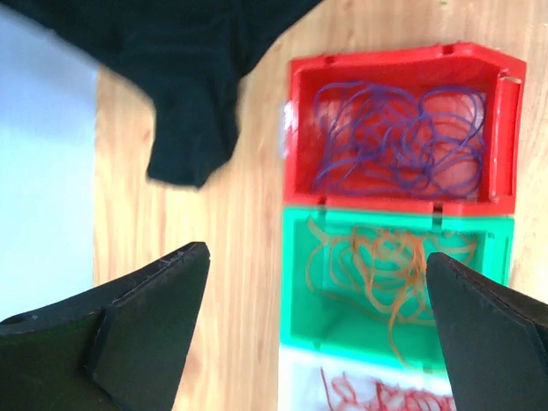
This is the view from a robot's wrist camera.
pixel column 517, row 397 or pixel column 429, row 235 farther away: pixel column 429, row 235
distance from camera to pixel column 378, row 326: 33.4 centimetres
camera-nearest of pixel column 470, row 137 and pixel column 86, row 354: pixel column 86, row 354
